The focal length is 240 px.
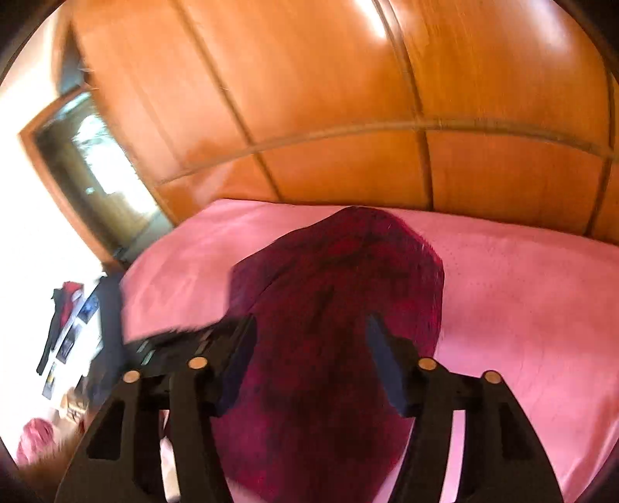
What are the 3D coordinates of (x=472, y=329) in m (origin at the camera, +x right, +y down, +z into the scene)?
(0.185, 0.080, 0.217)

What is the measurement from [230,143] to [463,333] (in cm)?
58.1

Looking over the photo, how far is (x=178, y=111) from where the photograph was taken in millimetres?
493

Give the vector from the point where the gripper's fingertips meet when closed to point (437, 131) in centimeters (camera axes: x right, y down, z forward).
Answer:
(18.4, -21.7, 14.4)

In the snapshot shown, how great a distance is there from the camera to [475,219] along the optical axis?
0.330 metres

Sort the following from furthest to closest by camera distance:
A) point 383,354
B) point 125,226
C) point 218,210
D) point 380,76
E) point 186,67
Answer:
point 125,226 → point 218,210 → point 186,67 → point 380,76 → point 383,354

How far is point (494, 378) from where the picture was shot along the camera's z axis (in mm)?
61

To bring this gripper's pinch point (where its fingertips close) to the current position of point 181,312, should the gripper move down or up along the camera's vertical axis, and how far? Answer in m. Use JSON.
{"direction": "down", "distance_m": 0.068}

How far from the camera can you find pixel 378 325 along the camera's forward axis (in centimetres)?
11.2

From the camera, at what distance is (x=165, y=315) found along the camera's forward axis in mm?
414

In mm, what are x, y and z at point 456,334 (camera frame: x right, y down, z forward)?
(166, 85, 223)

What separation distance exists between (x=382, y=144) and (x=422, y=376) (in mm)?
355

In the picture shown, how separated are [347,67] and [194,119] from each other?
0.423m

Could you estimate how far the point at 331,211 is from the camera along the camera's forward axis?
0.479 metres

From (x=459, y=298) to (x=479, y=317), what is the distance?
0.037 metres

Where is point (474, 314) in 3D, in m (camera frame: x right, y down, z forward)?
(0.195, 0.067, 0.228)

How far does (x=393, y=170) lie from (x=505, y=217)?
0.687 ft

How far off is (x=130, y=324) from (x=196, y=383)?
53.4 centimetres

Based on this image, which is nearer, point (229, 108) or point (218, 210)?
point (229, 108)

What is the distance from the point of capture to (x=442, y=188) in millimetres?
331

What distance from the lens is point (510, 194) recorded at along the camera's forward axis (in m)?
0.260

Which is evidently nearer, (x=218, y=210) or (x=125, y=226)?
(x=218, y=210)

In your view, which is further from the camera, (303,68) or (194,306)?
(194,306)

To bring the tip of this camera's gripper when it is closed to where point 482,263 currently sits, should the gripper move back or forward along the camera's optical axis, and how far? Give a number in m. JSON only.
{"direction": "forward", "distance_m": 0.140}

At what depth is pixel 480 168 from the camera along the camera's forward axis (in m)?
0.268

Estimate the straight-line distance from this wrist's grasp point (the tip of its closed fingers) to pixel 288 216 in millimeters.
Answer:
415

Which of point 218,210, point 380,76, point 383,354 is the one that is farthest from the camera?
point 218,210
